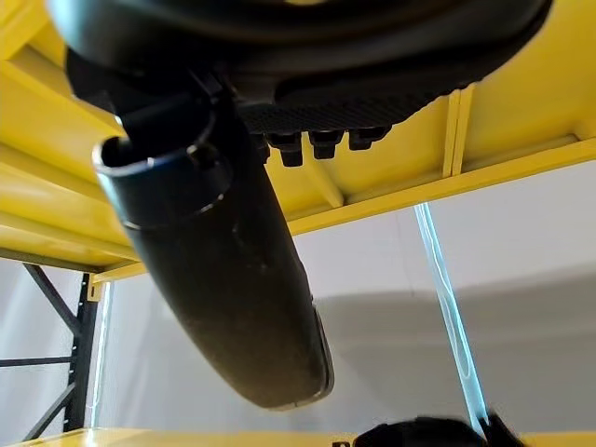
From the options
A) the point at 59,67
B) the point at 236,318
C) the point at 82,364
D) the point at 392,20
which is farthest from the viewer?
the point at 82,364

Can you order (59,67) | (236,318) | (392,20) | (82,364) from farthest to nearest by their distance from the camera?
(82,364)
(59,67)
(236,318)
(392,20)

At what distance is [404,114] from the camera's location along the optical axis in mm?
70

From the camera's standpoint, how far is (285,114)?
69 millimetres

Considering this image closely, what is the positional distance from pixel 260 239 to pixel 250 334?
0.101 ft

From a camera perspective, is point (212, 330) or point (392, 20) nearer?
point (392, 20)

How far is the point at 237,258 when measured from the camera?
6.2 cm

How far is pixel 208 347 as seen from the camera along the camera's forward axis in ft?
0.270

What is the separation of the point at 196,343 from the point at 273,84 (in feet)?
0.240

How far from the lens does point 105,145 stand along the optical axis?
0.203 ft

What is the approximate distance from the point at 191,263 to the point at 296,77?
4.6 centimetres

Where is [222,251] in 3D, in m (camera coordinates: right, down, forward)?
(-0.016, 0.004, 0.061)

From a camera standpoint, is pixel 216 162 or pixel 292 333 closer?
pixel 216 162

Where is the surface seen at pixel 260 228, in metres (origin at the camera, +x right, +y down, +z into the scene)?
(-0.008, -0.001, 0.062)

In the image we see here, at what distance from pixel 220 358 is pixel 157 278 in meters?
0.034

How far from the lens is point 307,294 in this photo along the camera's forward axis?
8.1cm

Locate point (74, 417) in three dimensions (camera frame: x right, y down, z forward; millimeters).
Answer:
(-639, 531, 799)

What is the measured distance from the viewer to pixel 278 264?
67mm

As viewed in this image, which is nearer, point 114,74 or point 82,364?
point 114,74

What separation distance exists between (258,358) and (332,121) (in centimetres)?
7.1

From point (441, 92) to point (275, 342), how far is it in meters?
0.075

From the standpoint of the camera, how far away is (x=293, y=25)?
4.9 centimetres

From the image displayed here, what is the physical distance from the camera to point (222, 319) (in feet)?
0.239
